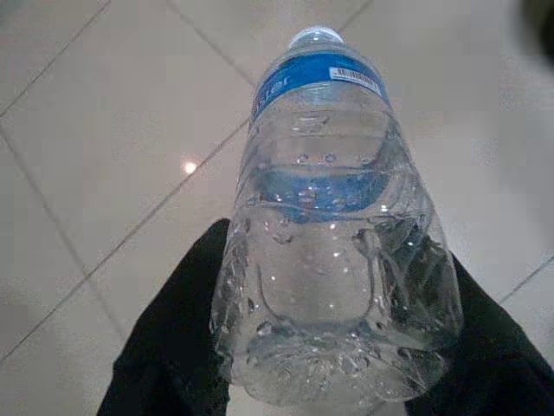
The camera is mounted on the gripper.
How far into the scene is pixel [184, 191], counting from the camera in inches? -> 29.4 in.
Quick one: depth of pixel [99, 289] in inches? -> 30.0 in.
How far away does pixel [59, 53] sit from the point where this was shot in inches? -> 36.3 in.
At what distance from the camera does pixel [86, 20] appear in inches? -> 36.2 in.
